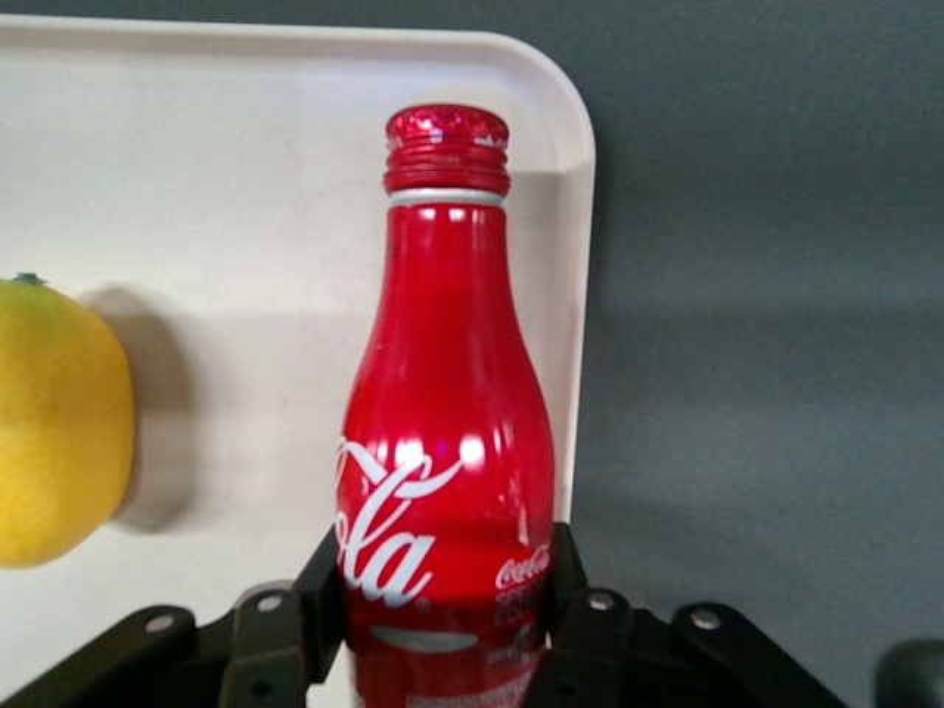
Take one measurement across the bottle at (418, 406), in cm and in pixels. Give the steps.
True span ~ 4.2 cm
Endpoints: (349, 404), (545, 410)
Span in pixels = sqrt((545 - 349)**2 + (410 - 404)**2) = 196 px
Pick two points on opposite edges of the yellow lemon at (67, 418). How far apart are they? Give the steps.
True span ~ 7.3 cm
Endpoints: (67, 298), (67, 550)
Span in pixels = 550 - 298 = 252 px
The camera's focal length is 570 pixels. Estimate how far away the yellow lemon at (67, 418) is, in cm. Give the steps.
Depth = focal length * true span / span in pixels = 570 * 7.3 / 252 = 16.5 cm
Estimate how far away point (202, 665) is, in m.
0.10
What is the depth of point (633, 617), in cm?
10.8
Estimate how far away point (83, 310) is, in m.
0.17
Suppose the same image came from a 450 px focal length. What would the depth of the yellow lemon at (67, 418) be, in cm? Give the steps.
Depth = focal length * true span / span in pixels = 450 * 7.3 / 252 = 13.0 cm
